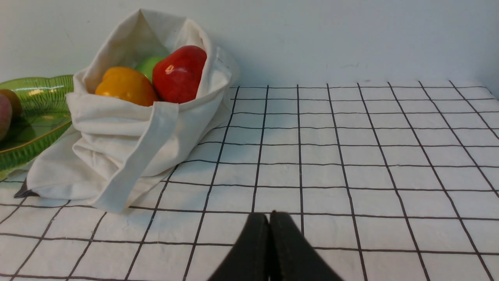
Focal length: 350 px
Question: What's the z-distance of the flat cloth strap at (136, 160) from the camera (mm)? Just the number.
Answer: 318

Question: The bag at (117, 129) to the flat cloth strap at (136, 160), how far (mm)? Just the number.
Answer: 75

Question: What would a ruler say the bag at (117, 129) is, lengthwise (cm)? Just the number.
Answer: 25.4

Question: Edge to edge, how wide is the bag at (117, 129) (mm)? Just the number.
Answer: 165

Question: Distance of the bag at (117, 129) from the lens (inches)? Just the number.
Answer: 14.8

